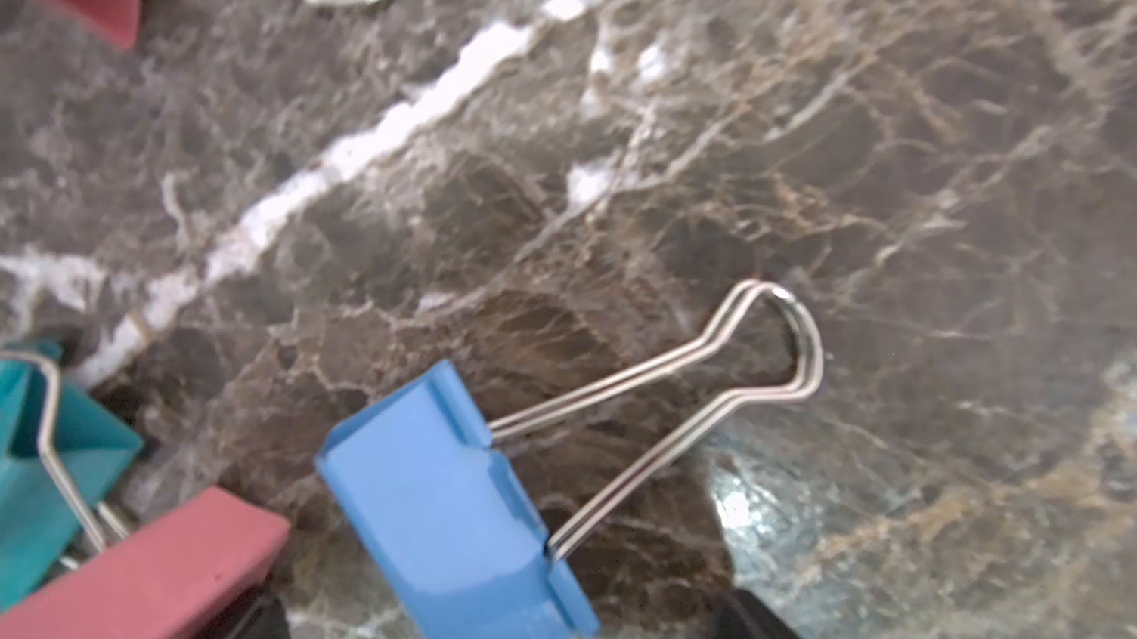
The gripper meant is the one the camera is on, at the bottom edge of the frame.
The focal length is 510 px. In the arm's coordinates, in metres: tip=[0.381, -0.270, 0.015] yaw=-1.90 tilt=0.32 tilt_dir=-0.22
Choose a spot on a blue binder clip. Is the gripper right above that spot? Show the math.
Blue binder clip: pixel (494, 610)
Spot straight below the gripper: (496, 616)
Gap right in the image ≈ 0.001 m
Gap up in the image ≈ 0.008 m
Image right, in the arm's axes = (cos(yaw), sin(yaw)) = (cos(-1.90), sin(-1.90)) = (-0.323, -0.946)
Image up, in the arm's axes = (-sin(yaw), cos(yaw)) = (0.946, -0.323)
Move = gap right * image right + gap up * image up = 0.001 * (-0.323, -0.946) + 0.008 * (0.946, -0.323) = (0.007, -0.004) m
Goal = tip + move = (0.381, -0.270) + (0.007, -0.004) = (0.388, -0.274) m
Distance to move = sqrt(0.007^2 + (-0.004)^2) = 0.008 m
Lined up (within 0.02 m)? 0.008 < 0.02, so yes
